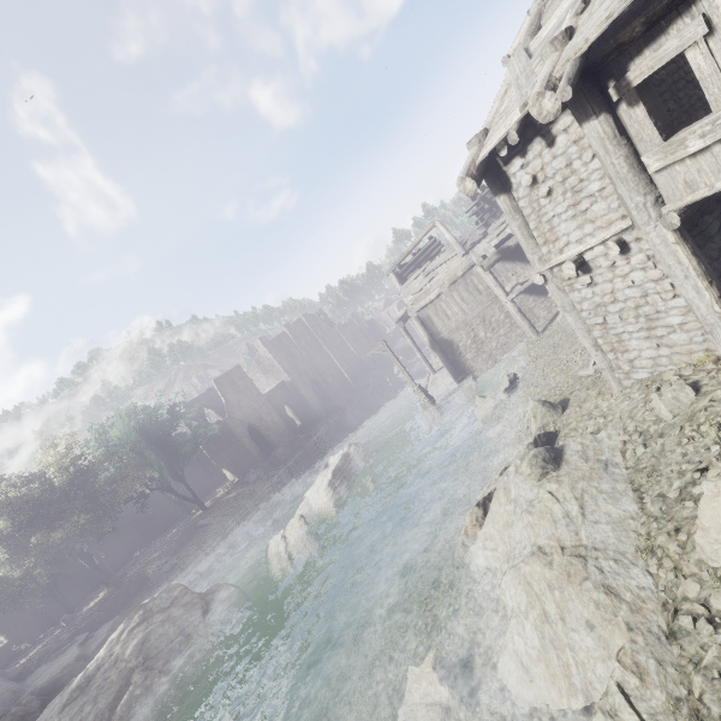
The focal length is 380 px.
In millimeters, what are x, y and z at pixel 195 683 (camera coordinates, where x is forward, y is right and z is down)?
(13491, -5834, 11366)

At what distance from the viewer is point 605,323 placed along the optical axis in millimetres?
8839

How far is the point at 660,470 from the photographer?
6463 mm

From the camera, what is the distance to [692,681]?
4.17 meters

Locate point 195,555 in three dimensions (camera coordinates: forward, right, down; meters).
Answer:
(27.36, -11.83, 13.95)

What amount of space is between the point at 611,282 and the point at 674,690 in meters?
6.78

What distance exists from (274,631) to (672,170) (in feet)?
57.8

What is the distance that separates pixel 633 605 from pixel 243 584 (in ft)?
67.4

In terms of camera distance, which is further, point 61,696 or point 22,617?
point 22,617

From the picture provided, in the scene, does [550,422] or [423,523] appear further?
[423,523]

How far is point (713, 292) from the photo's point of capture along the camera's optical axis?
6.67 metres

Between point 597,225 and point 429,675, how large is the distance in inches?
359

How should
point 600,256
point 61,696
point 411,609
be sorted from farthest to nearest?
point 61,696 > point 411,609 > point 600,256

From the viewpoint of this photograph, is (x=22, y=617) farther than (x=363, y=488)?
Yes

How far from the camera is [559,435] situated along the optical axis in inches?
419

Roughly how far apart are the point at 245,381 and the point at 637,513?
1583 inches

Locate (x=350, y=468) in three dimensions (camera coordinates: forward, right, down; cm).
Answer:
(2351, -65, 659)

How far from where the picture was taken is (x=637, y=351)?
8546mm

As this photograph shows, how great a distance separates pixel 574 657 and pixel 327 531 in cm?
1549

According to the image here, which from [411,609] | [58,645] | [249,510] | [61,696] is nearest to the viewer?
[411,609]

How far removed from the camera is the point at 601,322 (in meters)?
8.81

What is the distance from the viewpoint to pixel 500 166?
8752mm

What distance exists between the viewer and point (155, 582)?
85.7 ft
